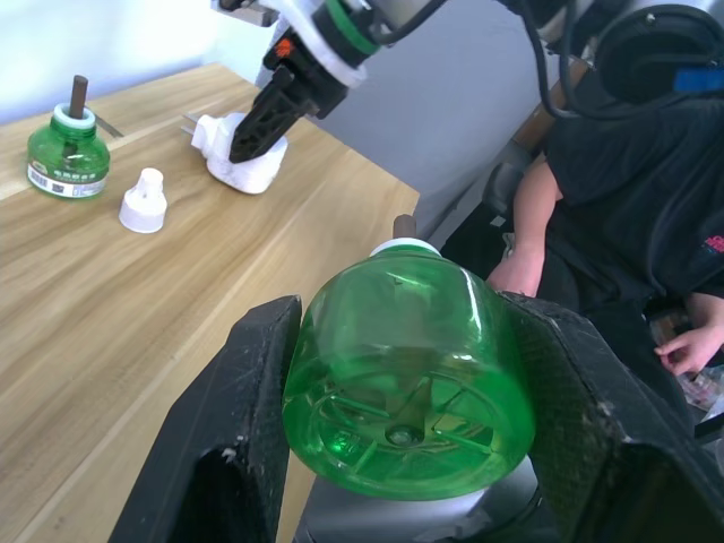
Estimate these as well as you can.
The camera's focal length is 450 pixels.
Depth to point column 405, row 31, please.
270mm.
Depth to point column 602, row 286, please.
916mm.
the depth at point column 454, row 315?
79mm.
Pick the nearer of point column 91, row 236 and point column 649, row 157.
Point column 91, row 236.
Nearer to camera: point column 149, row 87, or point column 683, row 189?
Point column 149, row 87.
